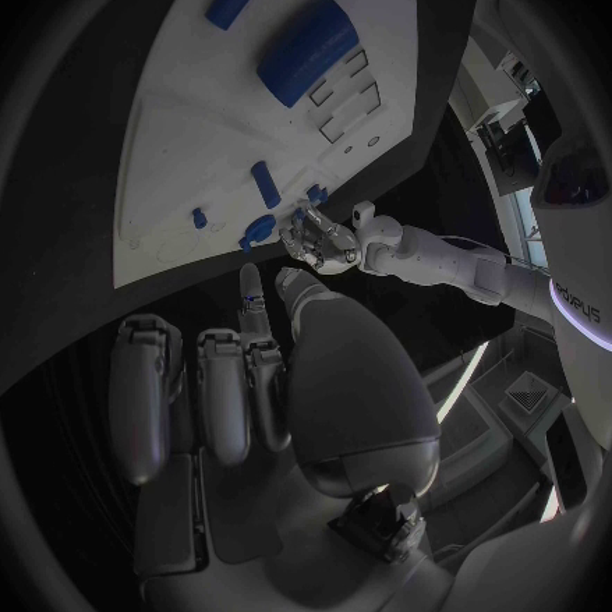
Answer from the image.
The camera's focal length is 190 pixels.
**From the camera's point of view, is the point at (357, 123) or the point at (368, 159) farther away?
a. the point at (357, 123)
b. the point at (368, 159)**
b

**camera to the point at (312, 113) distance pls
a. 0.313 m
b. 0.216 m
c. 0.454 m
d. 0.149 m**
d

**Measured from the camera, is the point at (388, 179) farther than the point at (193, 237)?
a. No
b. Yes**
b

